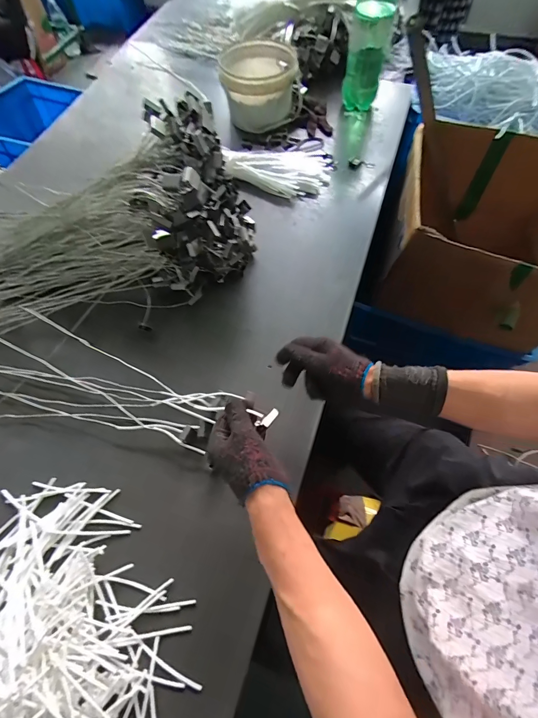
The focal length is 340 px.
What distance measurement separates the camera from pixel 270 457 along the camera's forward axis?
397mm

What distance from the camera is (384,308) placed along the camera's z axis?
1.054 m

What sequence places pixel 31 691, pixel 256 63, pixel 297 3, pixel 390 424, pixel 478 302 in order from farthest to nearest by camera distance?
pixel 297 3 > pixel 256 63 > pixel 478 302 > pixel 390 424 > pixel 31 691

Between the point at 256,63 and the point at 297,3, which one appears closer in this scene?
the point at 256,63

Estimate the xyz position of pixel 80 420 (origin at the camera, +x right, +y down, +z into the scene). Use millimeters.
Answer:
(-334, 108, 604)

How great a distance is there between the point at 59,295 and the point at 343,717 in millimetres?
796

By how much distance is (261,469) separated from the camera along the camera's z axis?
1.245 ft

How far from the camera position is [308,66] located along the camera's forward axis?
3.742 feet

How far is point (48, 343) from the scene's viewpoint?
2.183 ft

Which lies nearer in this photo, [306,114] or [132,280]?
[132,280]

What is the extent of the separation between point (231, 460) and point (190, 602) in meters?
0.260

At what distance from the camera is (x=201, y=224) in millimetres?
632

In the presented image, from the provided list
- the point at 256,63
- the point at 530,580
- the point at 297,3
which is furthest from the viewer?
the point at 297,3

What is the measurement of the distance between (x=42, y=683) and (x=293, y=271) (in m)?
0.753

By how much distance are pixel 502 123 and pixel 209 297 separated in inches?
40.22

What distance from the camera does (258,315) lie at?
2.411ft

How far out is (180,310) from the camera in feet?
2.345

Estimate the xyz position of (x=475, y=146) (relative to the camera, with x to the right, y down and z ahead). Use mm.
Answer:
(633, -649, 1041)

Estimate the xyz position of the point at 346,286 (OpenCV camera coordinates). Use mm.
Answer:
(165, -155, 721)

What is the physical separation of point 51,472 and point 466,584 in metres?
0.608

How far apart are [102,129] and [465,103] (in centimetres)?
115.5

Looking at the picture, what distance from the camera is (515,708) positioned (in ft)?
0.750

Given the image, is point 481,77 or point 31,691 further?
point 481,77
